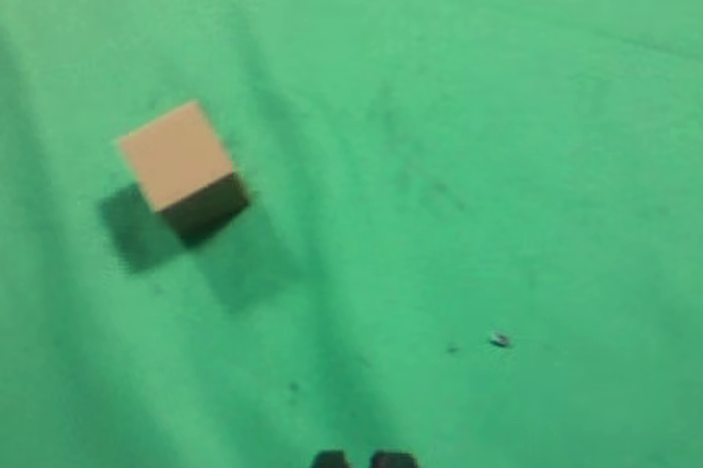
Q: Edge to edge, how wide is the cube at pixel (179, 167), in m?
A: 0.032 meters
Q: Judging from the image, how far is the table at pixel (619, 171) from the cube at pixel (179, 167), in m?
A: 0.160 meters
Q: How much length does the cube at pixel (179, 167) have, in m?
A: 0.045 meters
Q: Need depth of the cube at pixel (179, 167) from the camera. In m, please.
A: 0.268 meters
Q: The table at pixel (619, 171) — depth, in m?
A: 0.295 meters
